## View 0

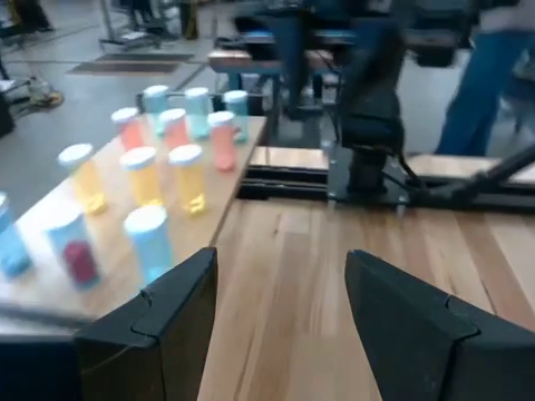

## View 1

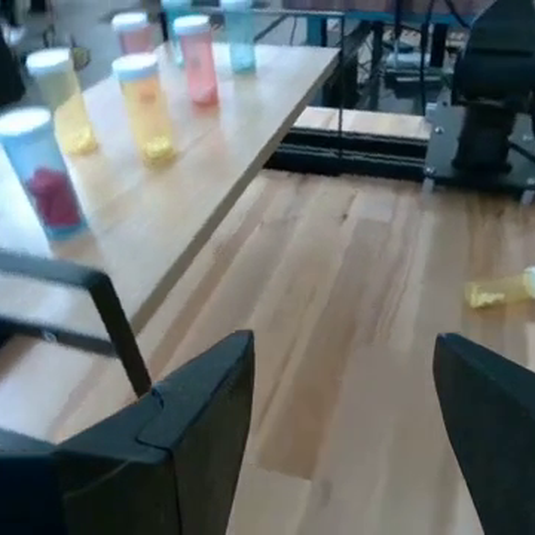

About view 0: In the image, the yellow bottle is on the left.
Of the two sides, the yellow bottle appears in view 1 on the left.
